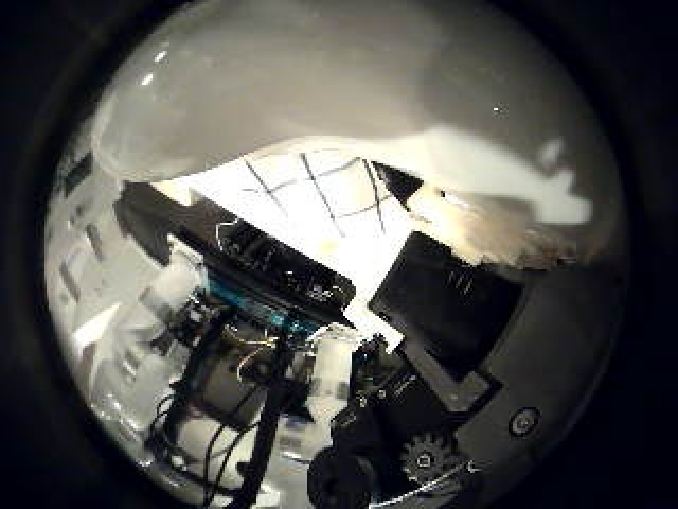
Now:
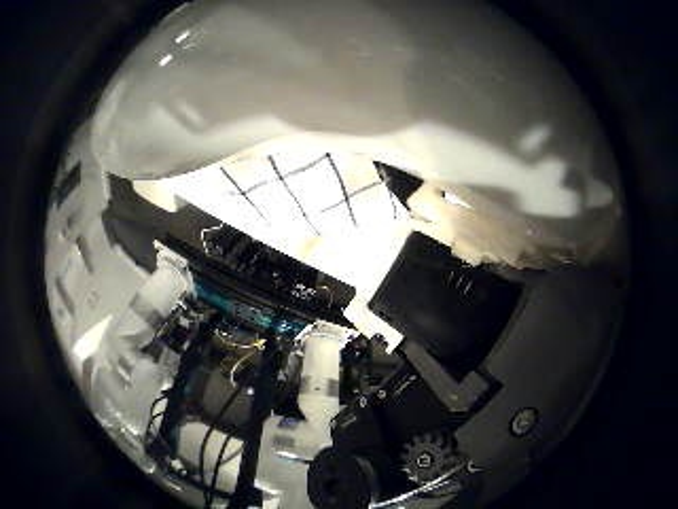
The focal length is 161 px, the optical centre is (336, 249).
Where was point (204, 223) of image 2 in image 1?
[221, 217]
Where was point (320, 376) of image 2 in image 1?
[332, 379]
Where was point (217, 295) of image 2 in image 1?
[230, 292]
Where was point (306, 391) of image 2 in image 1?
[316, 393]
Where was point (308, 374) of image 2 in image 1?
[319, 376]
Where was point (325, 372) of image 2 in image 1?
[336, 374]
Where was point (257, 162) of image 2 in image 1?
[283, 158]
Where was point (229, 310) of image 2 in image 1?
[242, 307]
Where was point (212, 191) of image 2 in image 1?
[230, 188]
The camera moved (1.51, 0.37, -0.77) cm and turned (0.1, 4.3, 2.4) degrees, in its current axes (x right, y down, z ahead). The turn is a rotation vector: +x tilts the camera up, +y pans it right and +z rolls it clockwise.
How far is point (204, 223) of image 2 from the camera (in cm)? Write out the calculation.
In image 1: (221, 217)
Lens distortion: too large to triangulate
Estimated depth ≈ 103.4 cm
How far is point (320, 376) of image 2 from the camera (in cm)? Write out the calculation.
In image 1: (332, 379)
Lens distortion: too large to triangulate
Estimated depth ≈ 31.5 cm
